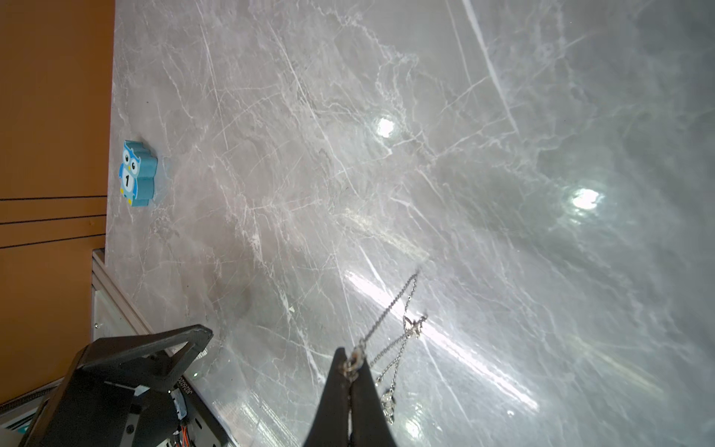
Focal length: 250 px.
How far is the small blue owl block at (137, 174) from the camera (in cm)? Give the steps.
Actual size ≈ 7.8 cm
Endpoints: (133, 206), (141, 143)
Size in pixels = sqrt((141 - 133)^2 + (206 - 143)^2) = 64 px
Distance from the camera = focal length * actual size / size in pixels = 250 * 7.8 / 64 = 30.5 cm
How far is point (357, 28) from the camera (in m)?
0.171
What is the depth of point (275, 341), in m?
0.245
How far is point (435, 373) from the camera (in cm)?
16.9
